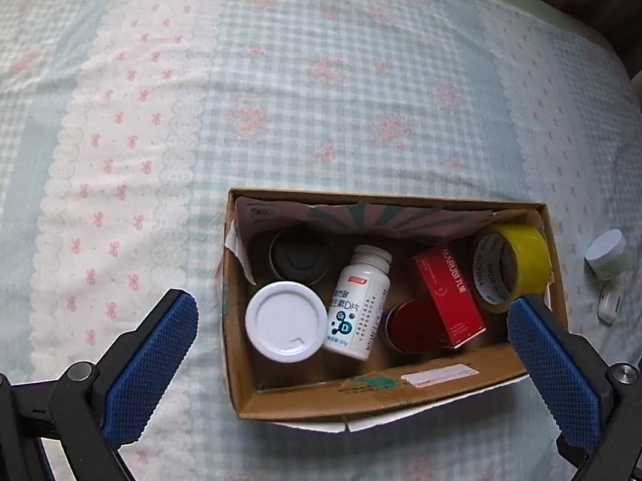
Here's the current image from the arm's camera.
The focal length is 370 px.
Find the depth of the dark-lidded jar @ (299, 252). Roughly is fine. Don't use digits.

thirty-two centimetres

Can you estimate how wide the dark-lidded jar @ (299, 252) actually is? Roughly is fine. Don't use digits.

six centimetres

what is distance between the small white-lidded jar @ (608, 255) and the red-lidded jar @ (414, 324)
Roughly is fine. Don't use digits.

thirty-one centimetres

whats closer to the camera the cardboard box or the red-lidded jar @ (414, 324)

the cardboard box

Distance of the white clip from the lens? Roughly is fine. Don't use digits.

forty-four centimetres

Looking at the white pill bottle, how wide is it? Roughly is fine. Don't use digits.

five centimetres

